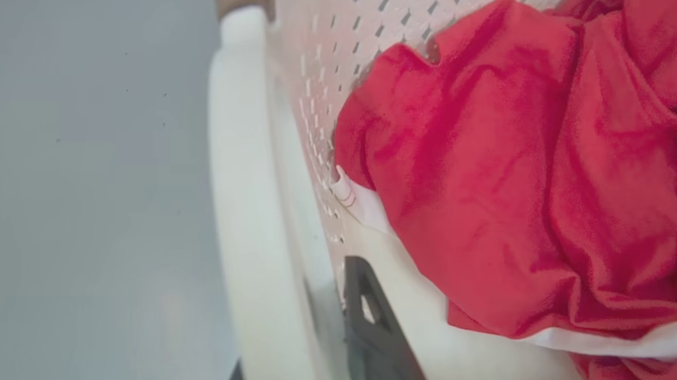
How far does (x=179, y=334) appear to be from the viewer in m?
0.241

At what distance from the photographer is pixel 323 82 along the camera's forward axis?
0.154 metres

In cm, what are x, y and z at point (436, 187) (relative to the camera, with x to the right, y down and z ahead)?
(4.3, -0.1, 18.7)

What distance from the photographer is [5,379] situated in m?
0.240

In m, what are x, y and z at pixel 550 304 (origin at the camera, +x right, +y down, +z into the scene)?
(0.092, 0.050, 0.179)

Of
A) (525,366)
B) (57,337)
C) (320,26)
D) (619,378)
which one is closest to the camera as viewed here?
(320,26)

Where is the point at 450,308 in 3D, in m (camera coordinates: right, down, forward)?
(0.052, 0.056, 0.195)

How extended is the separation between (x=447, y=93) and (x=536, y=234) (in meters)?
0.074

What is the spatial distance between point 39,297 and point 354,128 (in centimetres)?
21.9

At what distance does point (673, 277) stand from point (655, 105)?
6.8cm

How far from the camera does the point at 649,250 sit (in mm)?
161

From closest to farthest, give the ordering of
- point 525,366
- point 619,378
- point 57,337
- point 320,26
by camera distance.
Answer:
1. point 320,26
2. point 619,378
3. point 525,366
4. point 57,337

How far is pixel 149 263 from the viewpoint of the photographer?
0.247 metres

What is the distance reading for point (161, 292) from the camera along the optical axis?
0.244m

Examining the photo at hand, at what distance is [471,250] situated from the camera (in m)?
0.180

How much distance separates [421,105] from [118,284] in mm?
202

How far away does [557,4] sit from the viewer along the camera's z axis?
0.644ft

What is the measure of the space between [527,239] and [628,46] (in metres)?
0.088

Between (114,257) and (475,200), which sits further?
(114,257)

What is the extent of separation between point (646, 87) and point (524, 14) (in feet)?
0.188

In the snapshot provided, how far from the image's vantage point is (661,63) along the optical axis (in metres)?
0.161

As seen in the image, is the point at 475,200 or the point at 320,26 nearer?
the point at 320,26

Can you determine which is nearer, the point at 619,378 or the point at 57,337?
the point at 619,378
